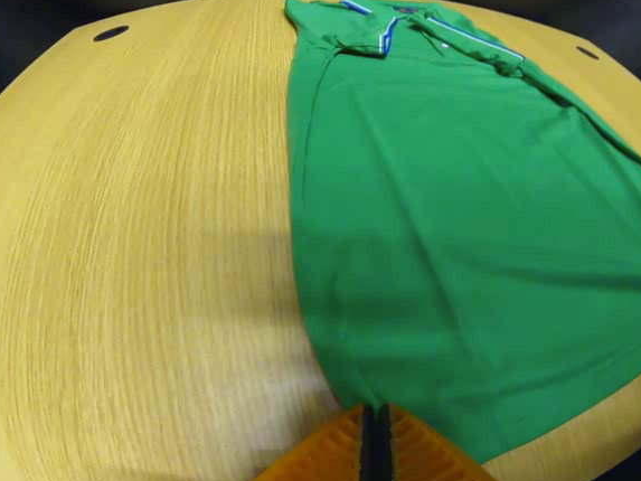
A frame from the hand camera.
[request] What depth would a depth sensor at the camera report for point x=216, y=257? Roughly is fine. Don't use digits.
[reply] Seventeen centimetres.
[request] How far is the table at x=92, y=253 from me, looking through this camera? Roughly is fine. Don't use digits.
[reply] Seventeen centimetres.
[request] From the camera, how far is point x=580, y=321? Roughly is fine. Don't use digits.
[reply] Fifteen centimetres.
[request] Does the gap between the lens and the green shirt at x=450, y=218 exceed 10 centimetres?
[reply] Yes.
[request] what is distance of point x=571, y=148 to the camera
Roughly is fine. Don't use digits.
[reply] Twenty-three centimetres.
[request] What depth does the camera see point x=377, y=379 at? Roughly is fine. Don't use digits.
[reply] Fourteen centimetres.
